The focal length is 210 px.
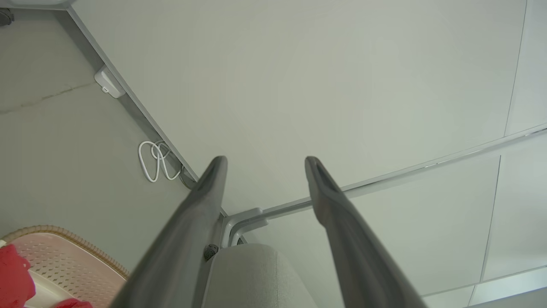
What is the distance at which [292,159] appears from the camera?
81.3cm

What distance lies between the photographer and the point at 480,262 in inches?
45.68

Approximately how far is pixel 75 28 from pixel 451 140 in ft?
4.40

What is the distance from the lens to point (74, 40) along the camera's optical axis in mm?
610

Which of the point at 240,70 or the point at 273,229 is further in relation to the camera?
the point at 273,229

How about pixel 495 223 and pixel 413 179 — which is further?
pixel 495 223

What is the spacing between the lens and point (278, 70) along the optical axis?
641mm

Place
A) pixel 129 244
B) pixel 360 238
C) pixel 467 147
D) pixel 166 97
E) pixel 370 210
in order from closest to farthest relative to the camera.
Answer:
pixel 360 238, pixel 129 244, pixel 166 97, pixel 467 147, pixel 370 210

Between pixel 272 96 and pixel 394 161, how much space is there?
54.3 cm

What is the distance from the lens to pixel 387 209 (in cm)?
94.6

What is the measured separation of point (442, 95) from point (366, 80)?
10.64 inches

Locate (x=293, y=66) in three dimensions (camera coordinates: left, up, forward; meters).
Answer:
(-0.060, 0.244, 0.634)

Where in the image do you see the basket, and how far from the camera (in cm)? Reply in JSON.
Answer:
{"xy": [64, 239], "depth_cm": 31.9}

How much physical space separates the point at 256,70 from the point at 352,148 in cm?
45.0

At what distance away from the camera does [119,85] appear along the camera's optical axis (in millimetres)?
671

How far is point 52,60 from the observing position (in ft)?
1.73

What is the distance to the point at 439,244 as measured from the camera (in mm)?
1073

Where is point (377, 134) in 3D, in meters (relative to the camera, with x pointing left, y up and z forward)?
(-0.377, 0.044, 0.754)
